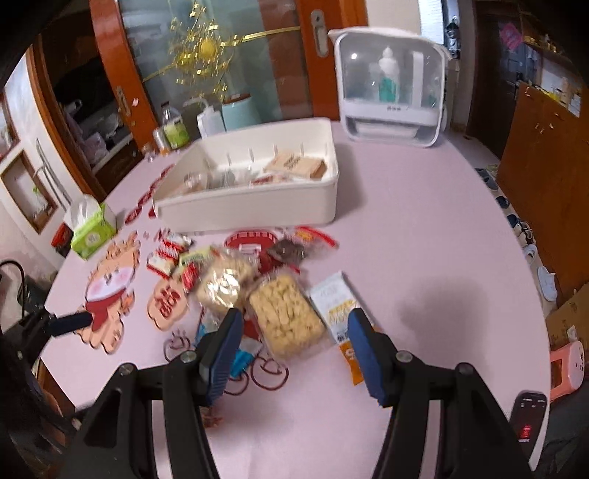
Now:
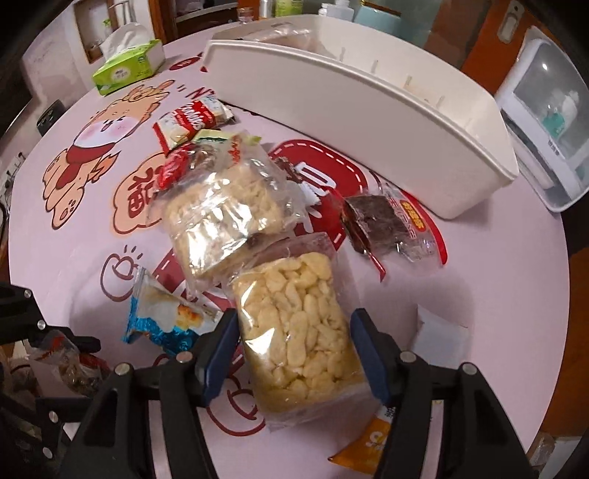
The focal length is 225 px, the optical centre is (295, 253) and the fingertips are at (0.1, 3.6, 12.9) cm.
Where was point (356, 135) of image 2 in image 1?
[256, 216]
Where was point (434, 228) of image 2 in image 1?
[321, 233]
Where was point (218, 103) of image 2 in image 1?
[178, 236]
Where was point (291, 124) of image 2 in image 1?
[224, 228]
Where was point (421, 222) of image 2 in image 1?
[309, 236]
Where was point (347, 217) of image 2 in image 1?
[270, 259]
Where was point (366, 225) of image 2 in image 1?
[280, 256]
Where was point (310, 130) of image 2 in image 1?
[235, 226]
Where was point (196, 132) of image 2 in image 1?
[178, 258]
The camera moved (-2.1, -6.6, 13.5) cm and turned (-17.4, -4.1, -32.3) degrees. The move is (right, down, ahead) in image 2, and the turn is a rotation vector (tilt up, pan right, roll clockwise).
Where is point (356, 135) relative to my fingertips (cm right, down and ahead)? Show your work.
Match in image 1: (256, 216)
Lens distortion: too large to triangulate
Depth by eye ~ 15.8 cm
Right of the camera ~ 4.9 cm
Down from the camera ~ -9.4 cm
From the fingertips = (right, down, depth) - fingertips = (4.9, -9.4, 15.8) - (0.1, 3.6, 12.9) = (4.8, -13.0, 2.9) cm
Between the fingers? no
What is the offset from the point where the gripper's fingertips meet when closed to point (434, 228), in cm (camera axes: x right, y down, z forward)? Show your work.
Match in image 1: (321, 233)
Lens distortion: too large to triangulate
Depth by eye ~ 15.3 cm
Right of the camera ~ 11.0 cm
Down from the camera ~ -2.0 cm
From the fingertips = (right, down, depth) - fingertips = (11.0, -2.0, 15.3) - (0.1, 3.6, 12.9) = (10.9, -5.6, 2.4) cm
Between the fingers? no
